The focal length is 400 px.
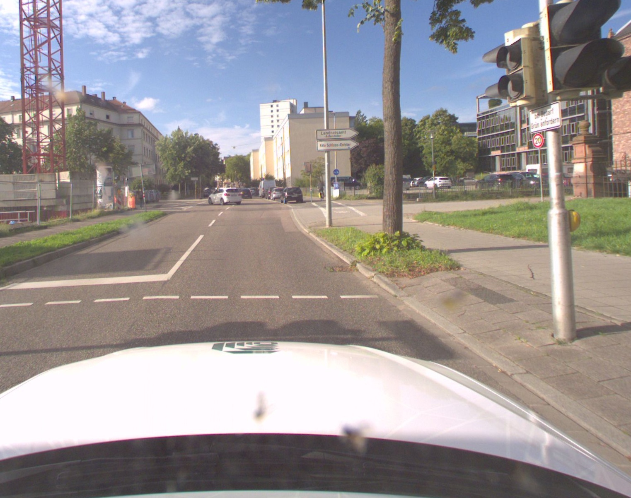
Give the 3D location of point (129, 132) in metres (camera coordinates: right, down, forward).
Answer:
(-34.63, -21.13, 67.90)

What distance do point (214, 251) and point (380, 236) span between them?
3973 millimetres

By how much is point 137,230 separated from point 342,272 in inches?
448

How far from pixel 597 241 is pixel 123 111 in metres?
75.8

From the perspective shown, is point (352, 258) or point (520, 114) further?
point (520, 114)

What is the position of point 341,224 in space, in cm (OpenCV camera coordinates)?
(79, -86, 1441)

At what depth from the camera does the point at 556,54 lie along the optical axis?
3767 mm

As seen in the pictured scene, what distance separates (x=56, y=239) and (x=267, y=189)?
153 feet

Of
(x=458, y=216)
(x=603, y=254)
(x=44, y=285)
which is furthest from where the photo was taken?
(x=458, y=216)

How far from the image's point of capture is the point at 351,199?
3472 centimetres

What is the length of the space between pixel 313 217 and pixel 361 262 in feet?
34.5

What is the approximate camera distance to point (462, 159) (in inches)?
3078

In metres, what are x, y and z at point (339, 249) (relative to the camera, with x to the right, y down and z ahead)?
(0.49, -0.02, 9.77)

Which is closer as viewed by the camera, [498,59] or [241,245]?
[498,59]

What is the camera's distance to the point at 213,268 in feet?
25.2

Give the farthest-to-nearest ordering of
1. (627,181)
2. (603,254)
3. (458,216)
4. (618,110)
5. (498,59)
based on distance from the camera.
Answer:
(618,110) > (627,181) > (458,216) > (603,254) > (498,59)

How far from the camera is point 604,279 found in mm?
6174

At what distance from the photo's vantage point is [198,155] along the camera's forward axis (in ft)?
196

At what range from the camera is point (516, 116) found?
236 feet

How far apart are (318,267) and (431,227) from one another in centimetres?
599

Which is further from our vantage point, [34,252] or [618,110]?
[618,110]

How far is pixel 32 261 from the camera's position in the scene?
835 centimetres

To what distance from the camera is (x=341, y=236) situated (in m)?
11.0
